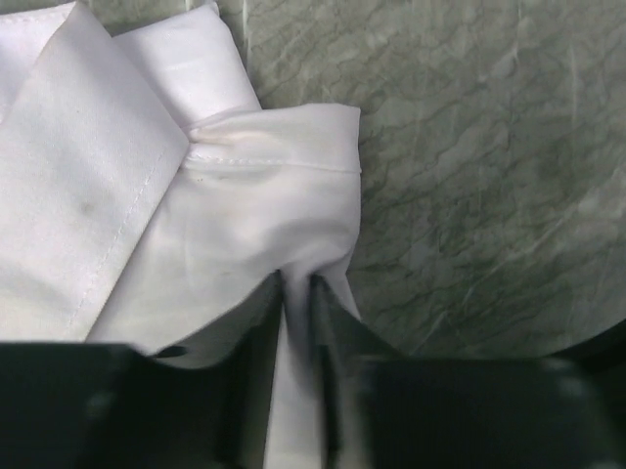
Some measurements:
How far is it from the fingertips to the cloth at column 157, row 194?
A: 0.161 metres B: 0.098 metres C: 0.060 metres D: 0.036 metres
C
